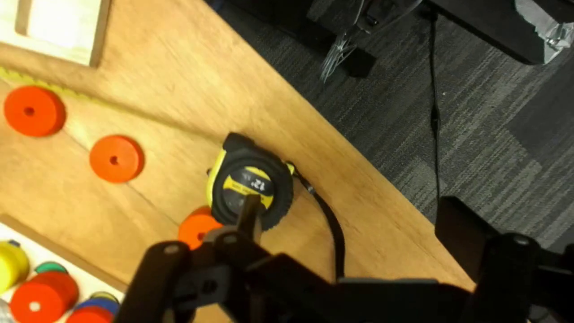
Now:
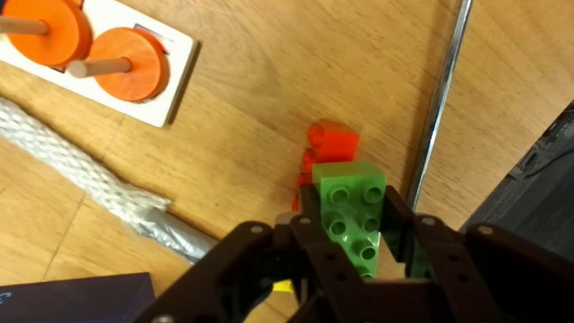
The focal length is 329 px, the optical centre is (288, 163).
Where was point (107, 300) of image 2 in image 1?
out of view
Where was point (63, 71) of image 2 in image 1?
out of view
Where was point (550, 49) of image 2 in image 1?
out of view
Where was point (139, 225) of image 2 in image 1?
out of view
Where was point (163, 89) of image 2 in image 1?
out of view
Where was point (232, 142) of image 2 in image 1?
out of view
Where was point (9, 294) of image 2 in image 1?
out of view
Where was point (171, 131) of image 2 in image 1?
out of view
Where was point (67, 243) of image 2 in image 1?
out of view
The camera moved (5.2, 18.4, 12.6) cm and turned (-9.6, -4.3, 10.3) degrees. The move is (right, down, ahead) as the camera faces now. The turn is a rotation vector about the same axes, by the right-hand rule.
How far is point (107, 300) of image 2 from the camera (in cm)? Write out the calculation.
In image 1: out of view, so can't triangulate
Depth ≈ 20.5 cm
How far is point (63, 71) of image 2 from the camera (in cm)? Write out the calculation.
In image 1: out of view, so can't triangulate
Depth ≈ 17.4 cm
